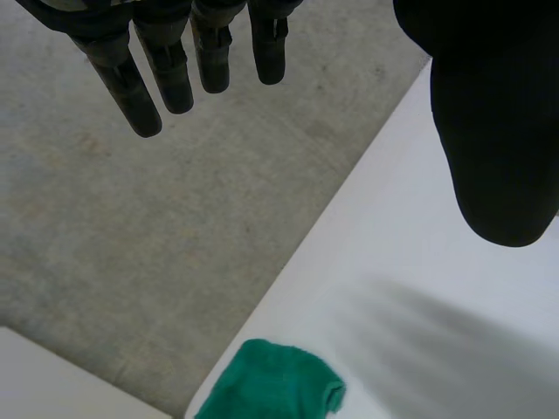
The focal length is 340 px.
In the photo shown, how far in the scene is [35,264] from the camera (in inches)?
22.17

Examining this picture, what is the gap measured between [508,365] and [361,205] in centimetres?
35.0

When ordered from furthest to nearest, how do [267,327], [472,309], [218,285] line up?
[218,285] → [267,327] → [472,309]

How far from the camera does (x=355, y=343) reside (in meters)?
0.34

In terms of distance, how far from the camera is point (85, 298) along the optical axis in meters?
0.58

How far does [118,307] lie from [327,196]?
437 millimetres

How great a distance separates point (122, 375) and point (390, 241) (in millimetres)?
526

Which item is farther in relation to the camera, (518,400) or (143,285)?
(143,285)

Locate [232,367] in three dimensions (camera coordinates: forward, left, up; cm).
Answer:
(45.9, 6.4, -20.8)

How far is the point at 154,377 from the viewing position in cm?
61.9

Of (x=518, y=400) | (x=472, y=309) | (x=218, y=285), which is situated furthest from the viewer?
(x=218, y=285)

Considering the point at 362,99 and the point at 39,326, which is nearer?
the point at 39,326

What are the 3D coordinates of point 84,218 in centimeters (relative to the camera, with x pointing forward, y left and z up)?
(57.9, 33.3, -1.1)

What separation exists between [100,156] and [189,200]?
0.17m

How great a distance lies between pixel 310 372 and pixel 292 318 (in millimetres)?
144

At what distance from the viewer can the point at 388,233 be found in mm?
417

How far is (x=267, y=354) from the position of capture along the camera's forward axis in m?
0.44

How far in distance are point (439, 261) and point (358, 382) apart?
131 mm

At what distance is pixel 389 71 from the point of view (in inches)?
27.92

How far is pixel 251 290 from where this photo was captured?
657 mm

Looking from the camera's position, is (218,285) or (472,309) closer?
(472,309)

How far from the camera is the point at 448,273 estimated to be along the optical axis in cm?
29.2

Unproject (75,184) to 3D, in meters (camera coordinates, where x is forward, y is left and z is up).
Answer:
(0.573, 0.345, 0.047)
